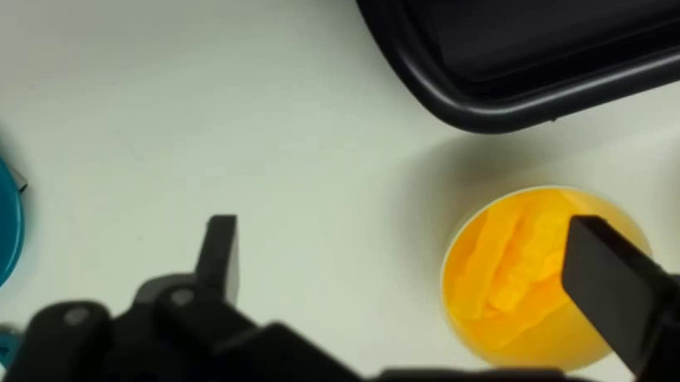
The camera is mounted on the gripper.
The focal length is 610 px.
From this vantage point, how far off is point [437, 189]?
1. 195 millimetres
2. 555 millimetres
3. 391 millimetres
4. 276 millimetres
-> 4
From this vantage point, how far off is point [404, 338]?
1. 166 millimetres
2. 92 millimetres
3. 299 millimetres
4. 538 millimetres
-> 3
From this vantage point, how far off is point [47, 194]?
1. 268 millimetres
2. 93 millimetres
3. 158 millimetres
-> 1
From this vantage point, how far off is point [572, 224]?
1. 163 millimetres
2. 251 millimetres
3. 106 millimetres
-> 1
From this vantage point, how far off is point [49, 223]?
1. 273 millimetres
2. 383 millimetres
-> 1
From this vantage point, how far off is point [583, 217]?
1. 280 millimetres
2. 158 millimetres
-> 2
